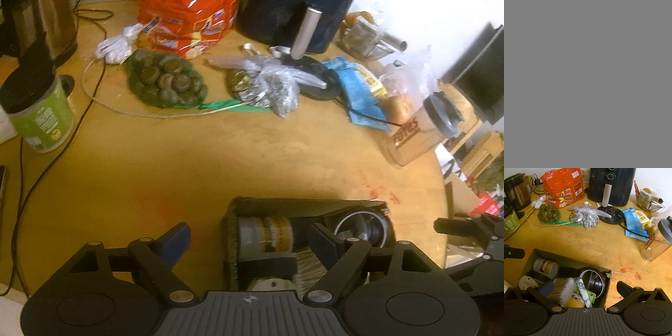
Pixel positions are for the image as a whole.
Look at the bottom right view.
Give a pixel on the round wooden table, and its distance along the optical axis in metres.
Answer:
(586, 245), 0.359 metres

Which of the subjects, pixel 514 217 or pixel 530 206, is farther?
pixel 530 206

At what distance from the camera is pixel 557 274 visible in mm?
283

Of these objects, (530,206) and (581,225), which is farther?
(530,206)

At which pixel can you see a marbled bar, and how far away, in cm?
(584, 292), 21.3 cm

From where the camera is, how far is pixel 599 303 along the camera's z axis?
0.22 m

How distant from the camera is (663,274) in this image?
0.31 m

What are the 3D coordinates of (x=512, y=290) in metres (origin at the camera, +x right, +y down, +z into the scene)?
(-0.066, 0.033, 0.061)

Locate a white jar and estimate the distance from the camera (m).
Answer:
(546, 266), 0.244 m

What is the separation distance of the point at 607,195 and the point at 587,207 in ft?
0.39

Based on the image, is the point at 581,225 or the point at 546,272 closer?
the point at 546,272

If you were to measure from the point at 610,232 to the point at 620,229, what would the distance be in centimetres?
6.2

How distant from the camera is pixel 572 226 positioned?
40.8 cm

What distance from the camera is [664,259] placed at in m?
0.35

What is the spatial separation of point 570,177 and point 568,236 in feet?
0.97

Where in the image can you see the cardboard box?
(565, 260)

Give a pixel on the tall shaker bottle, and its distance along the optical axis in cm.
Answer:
(660, 241), 24.0 cm

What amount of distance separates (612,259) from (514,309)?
0.33m

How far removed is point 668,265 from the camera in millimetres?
337

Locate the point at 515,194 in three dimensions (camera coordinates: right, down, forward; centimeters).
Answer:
(-45.1, -37.9, 39.8)

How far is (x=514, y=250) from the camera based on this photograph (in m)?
0.13

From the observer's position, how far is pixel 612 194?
17.52 inches
